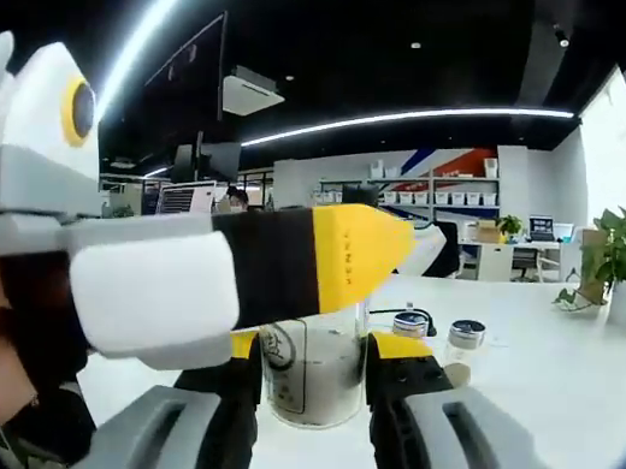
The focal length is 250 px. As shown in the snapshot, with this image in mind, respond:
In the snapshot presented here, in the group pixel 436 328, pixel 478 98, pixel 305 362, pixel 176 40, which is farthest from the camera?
pixel 478 98

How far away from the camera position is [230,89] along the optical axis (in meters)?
2.634

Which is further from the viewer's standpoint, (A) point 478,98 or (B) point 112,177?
(B) point 112,177

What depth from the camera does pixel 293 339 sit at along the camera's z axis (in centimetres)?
8.6

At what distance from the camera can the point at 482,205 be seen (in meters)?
3.973

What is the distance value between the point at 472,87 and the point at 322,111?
8.357 ft

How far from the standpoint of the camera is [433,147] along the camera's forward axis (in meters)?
4.779

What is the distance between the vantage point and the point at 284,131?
4534 mm

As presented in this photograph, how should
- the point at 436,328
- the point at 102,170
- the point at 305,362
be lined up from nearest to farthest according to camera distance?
1. the point at 305,362
2. the point at 436,328
3. the point at 102,170

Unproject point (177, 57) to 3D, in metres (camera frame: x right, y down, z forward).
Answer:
(-0.461, -0.590, 0.605)

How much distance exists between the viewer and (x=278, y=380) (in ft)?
0.299

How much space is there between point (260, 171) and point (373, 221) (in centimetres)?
601.2

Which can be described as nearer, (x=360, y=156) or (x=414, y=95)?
(x=414, y=95)

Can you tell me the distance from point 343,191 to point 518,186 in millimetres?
3442

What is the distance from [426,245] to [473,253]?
10.786ft

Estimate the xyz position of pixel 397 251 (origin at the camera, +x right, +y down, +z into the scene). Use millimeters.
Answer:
(27, 6, 76)

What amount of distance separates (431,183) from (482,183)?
1069 millimetres

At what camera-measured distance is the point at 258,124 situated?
4.500 meters

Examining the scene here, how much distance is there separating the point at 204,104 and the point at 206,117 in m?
0.043

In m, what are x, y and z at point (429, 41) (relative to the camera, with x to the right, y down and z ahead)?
(1.256, -2.048, 1.907)

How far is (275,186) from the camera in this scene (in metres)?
6.109

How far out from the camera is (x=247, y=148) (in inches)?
205.75

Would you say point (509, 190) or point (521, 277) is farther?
point (509, 190)
